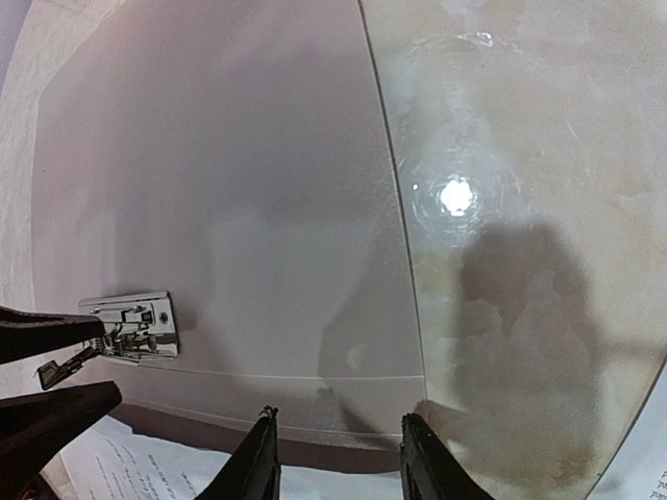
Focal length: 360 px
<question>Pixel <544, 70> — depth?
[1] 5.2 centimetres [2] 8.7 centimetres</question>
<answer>2</answer>
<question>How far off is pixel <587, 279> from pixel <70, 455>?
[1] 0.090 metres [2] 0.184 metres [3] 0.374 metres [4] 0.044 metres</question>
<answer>3</answer>
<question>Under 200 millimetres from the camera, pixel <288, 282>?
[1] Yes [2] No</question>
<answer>1</answer>
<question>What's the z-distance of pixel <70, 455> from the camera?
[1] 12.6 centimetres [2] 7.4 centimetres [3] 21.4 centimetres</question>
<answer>3</answer>
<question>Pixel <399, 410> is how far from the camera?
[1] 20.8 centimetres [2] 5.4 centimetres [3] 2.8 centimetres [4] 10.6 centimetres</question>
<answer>4</answer>
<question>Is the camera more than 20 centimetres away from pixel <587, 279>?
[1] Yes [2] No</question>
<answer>2</answer>
